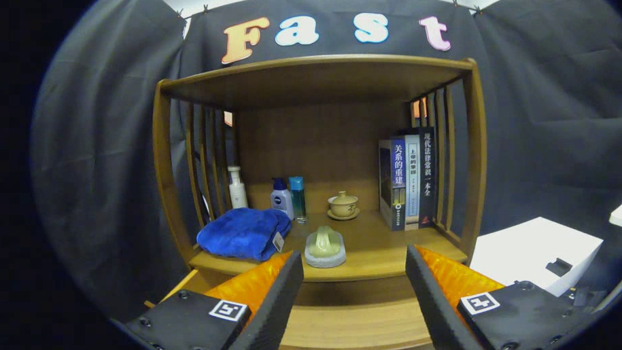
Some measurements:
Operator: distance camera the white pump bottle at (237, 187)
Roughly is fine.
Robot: 62 cm
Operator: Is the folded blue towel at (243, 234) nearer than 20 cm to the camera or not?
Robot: nope
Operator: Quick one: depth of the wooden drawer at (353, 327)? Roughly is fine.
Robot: 31 cm
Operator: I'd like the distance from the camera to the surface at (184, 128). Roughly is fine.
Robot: 113 cm
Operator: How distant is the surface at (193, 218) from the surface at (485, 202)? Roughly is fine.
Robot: 172 cm
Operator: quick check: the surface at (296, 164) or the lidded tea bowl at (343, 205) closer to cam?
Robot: the lidded tea bowl at (343, 205)
